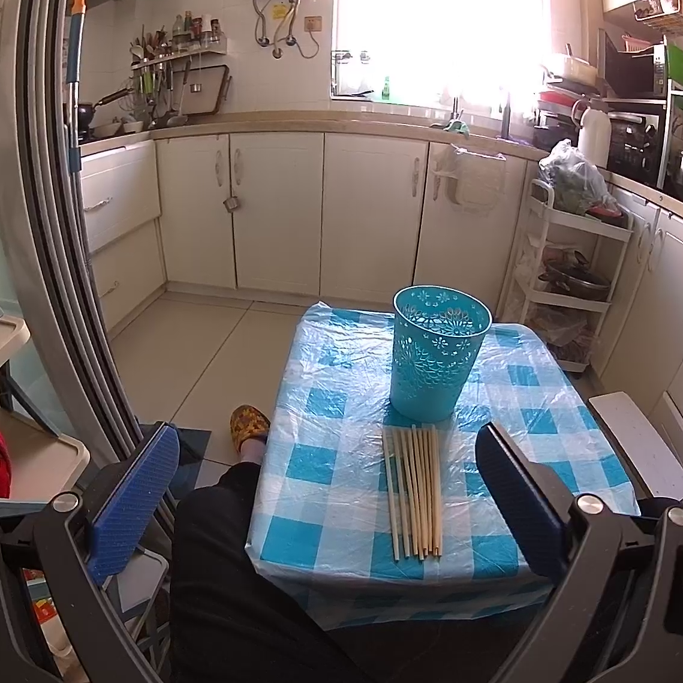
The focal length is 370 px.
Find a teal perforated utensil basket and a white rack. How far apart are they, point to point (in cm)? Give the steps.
Teal perforated utensil basket: pixel (439, 341), depth ≈ 41.4 cm
White rack: pixel (542, 208), depth ≈ 98.0 cm
Offset across the image ≈ 66.7 cm
Depth offset = 98.0 − 41.4 = 56.6 cm
Total distance = √(offset across the image² + depth offset²) = √(66.7² + 56.6²) = 87.5 cm
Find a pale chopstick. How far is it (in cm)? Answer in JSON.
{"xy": [385, 439], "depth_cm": 46.6}
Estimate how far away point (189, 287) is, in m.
1.618
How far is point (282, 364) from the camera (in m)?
1.270
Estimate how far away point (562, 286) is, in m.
1.053
